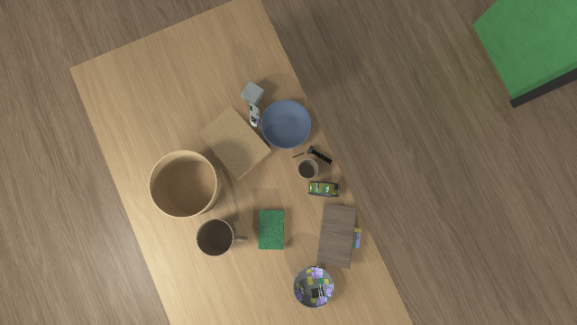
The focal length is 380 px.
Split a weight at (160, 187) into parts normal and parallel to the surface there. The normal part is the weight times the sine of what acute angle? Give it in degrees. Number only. 3
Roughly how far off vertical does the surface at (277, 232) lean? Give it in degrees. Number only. 90
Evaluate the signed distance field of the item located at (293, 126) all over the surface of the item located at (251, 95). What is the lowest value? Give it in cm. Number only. 3.3
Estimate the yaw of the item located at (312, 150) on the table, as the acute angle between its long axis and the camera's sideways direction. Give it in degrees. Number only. 31
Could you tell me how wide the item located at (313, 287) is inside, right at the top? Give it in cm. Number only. 10.3
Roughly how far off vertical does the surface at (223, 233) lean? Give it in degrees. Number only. 90
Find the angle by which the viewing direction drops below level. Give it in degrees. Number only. 83
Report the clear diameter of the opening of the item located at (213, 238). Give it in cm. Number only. 9.0
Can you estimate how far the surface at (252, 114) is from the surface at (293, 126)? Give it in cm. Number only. 12.4
